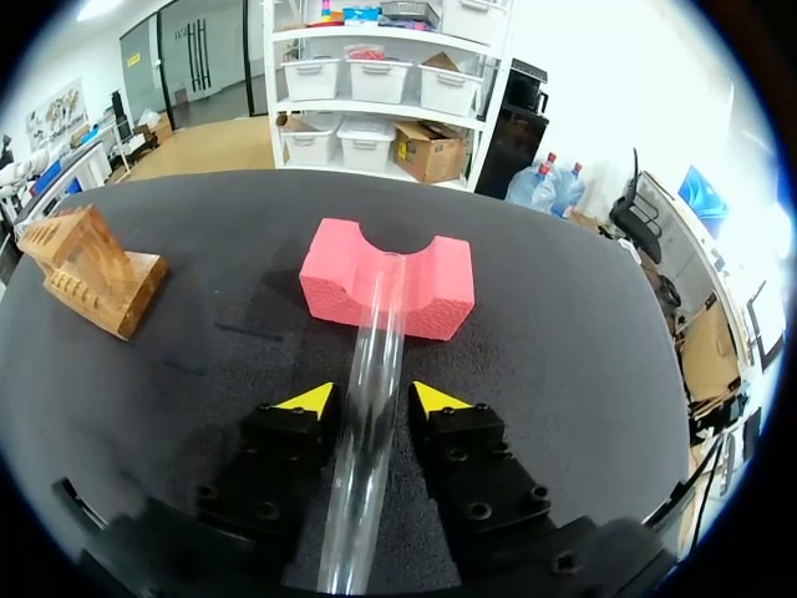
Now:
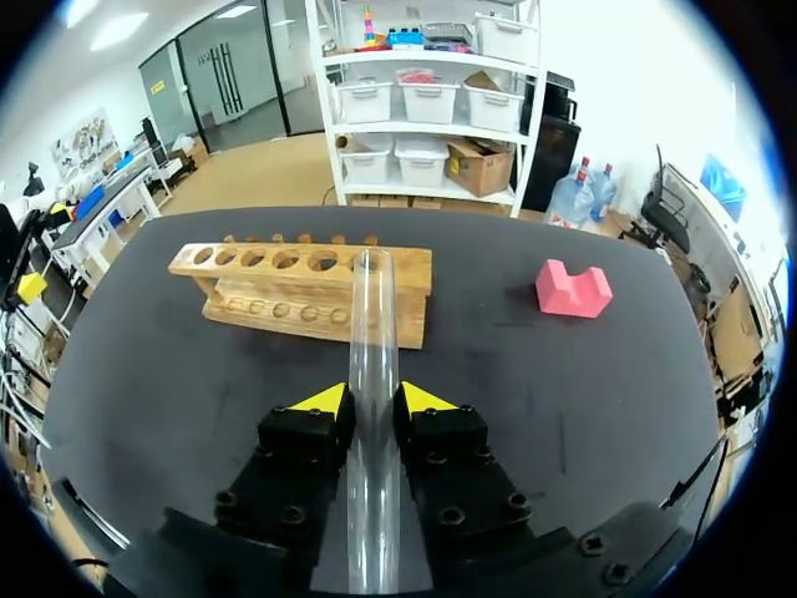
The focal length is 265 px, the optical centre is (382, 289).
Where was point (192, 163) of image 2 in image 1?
[155, 140]
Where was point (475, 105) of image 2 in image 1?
[426, 84]
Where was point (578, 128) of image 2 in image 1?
[546, 121]
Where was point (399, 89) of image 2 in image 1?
[345, 65]
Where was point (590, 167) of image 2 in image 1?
[557, 164]
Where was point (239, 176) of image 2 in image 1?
[195, 154]
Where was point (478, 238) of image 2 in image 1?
[281, 199]
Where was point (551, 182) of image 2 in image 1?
[508, 174]
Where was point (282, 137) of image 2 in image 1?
[244, 117]
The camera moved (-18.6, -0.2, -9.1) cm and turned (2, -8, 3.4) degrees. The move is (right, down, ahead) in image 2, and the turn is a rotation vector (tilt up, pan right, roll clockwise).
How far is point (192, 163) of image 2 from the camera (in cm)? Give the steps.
Match in image 1: (155, 140)
Lens distortion: too large to triangulate
Depth by eye ≈ 266.5 cm
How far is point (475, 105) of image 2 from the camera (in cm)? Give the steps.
Match in image 1: (426, 84)
Lens distortion: too large to triangulate
Depth by eye ≈ 102.1 cm
